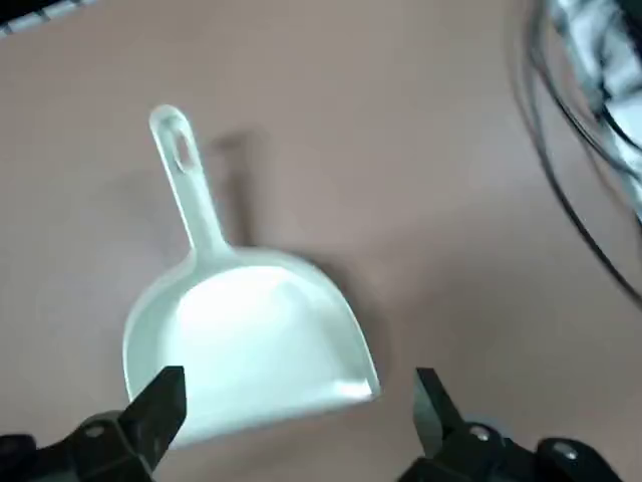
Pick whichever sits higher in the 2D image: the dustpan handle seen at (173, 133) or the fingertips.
The dustpan handle seen at (173, 133) is higher in the 2D image.
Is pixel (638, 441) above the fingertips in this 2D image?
No.
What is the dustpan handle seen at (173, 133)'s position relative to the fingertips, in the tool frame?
The dustpan handle is 4.9 inches to the left, 4.9 inches up and 7.6 inches forward.
